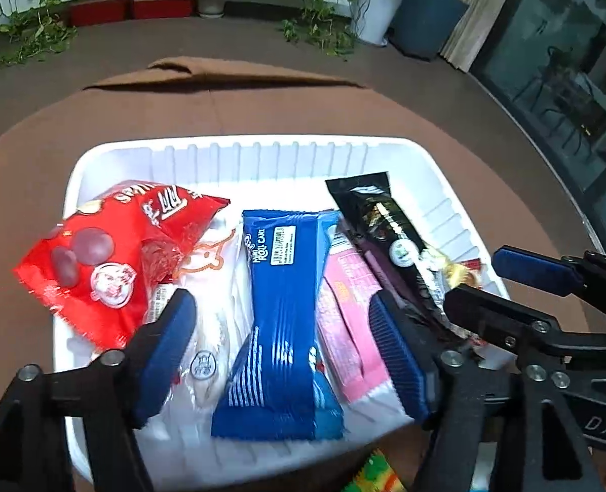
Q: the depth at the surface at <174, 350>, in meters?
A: 0.088 meters
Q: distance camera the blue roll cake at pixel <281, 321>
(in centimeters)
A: 15.4 centimeters
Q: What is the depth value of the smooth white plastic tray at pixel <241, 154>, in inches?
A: 8.6 inches
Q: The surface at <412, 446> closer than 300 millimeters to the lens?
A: yep
